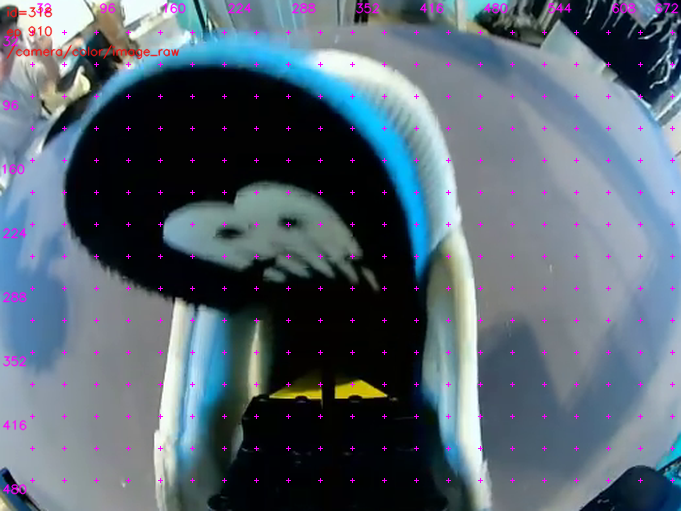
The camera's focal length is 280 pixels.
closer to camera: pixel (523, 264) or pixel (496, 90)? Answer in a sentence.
In the comparison between pixel (523, 264) and pixel (496, 90), the closer to the camera is pixel (523, 264).

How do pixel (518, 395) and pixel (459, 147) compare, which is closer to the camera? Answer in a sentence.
Of pixel (518, 395) and pixel (459, 147), the lower depth value goes to pixel (518, 395).

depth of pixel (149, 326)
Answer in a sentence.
The estimated depth of pixel (149, 326) from the camera is 13.9 cm.

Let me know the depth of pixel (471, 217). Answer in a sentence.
Pixel (471, 217) has a depth from the camera of 15.5 cm.

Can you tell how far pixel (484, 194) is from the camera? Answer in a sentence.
Along the camera's viewing axis, pixel (484, 194) is 15.9 cm out.

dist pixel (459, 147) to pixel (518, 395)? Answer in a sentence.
Measured point to point, pixel (459, 147) and pixel (518, 395) are 16.6 cm apart.

